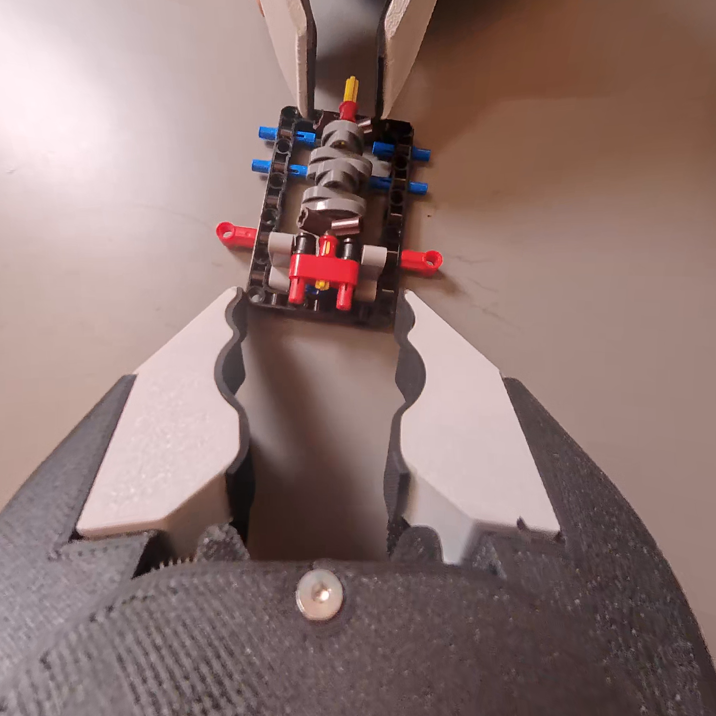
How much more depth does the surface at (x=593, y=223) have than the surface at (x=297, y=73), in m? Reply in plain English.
Just about 0.048 m.
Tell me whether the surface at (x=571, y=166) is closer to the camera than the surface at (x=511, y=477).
no
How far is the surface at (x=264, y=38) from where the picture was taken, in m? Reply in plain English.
I'd estimate 0.164 m.
